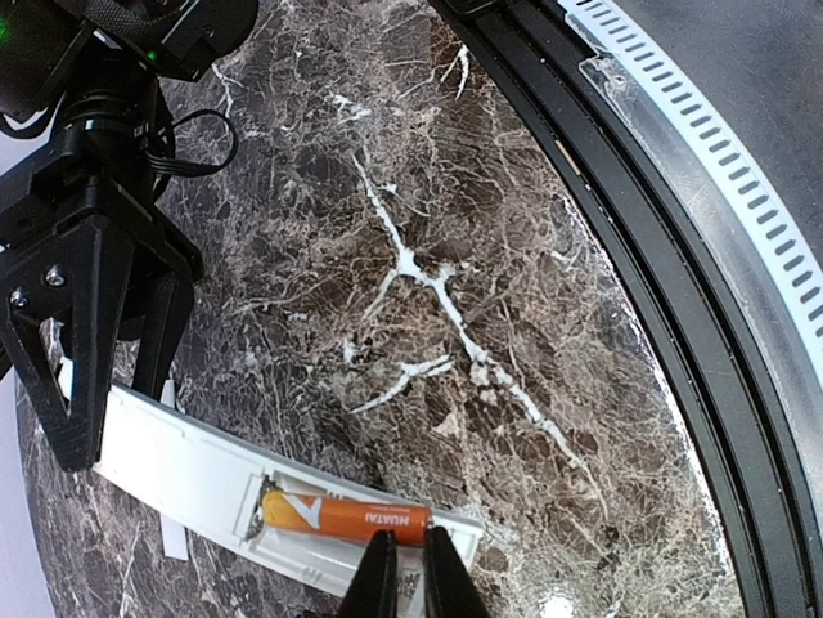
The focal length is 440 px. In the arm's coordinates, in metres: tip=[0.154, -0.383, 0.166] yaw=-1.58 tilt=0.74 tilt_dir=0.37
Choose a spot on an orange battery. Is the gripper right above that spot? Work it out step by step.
Orange battery: pixel (350, 520)
Spot straight below the gripper: (499, 472)
Error right in the picture ≈ -0.013 m
Error up in the picture ≈ 0.006 m, ignoring height (the point only appears below the landing spot because of the viewpoint)
Picture right, in the arm's axes = (cos(yaw), sin(yaw)) = (cos(-1.58), sin(-1.58)) = (-0.009, -1.000)
Picture up, in the arm's axes = (-sin(yaw), cos(yaw)) = (1.000, -0.009)
Move = error right × picture right + error up × picture up = -0.013 × (-0.009, -1.000) + 0.006 × (1.000, -0.009) = (0.006, 0.013) m
Goal = tip + move = (0.154, -0.383) + (0.006, 0.013) = (0.160, -0.370) m
Distance to move = √(0.006² + 0.013²) = 0.014 m
Lined up (within 0.02 m)? 0.014 < 0.02, so yes
